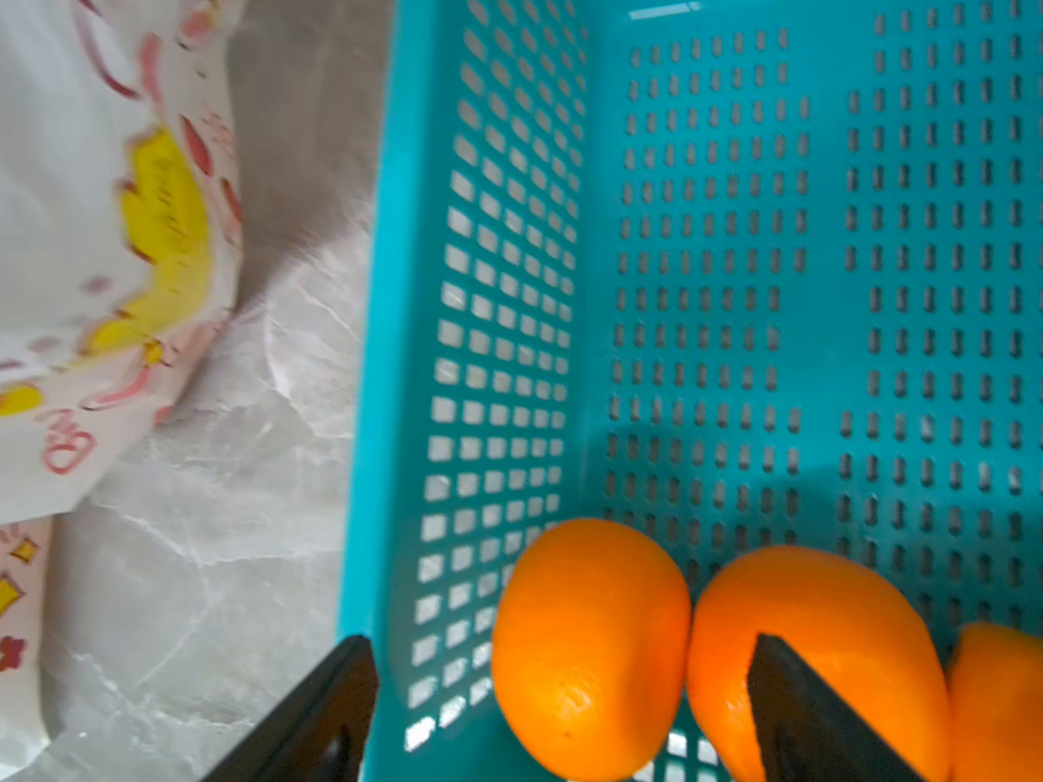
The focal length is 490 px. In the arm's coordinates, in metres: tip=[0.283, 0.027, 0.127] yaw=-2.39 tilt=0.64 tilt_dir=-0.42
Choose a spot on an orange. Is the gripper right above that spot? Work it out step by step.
Orange: at (593, 608)
Going straight down, the gripper lands at: (606, 599)
Offset right in the image ≈ -0.003 m
Offset up in the image ≈ -0.002 m
Image right, in the arm's axes = (cos(yaw), sin(yaw)) = (cos(-2.39), sin(-2.39)) = (-0.731, -0.683)
Image up, in the arm's axes = (-sin(yaw), cos(yaw)) = (0.683, -0.731)
Move = offset right · image right + offset up · image up = -0.003 · (-0.731, -0.683) + (-0.002) · (0.683, -0.731) = (0.001, 0.004) m
Target = tip + move = (0.283, 0.027) + (0.001, 0.004) = (0.284, 0.031) m
Length of the move = √(0.001² + 0.004²) = 0.004 m
Lined up (within 0.02 m)? 0.004 < 0.02, so yes
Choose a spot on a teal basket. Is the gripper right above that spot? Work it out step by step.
Teal basket: at (817, 268)
Going straight down, the gripper lands at: (606, 599)
Offset right in the image ≈ 0.073 m
Offset up in the image ≈ 0.106 m
Image right, in the arm's axes = (cos(yaw), sin(yaw)) = (cos(-2.39), sin(-2.39)) = (-0.731, -0.683)
Image up, in the arm's axes = (-sin(yaw), cos(yaw)) = (0.683, -0.731)
Move = offset right · image right + offset up · image up = 0.073 · (-0.731, -0.683) + 0.106 · (0.683, -0.731) = (0.019, -0.127) m
Target = tip + move = (0.283, 0.027) + (0.019, -0.127) = (0.302, -0.100) m
Length of the move = √(0.019² + (-0.127)²) = 0.128 m
Lined up (within 0.02 m)? 0.128 ≥ 0.02, so no
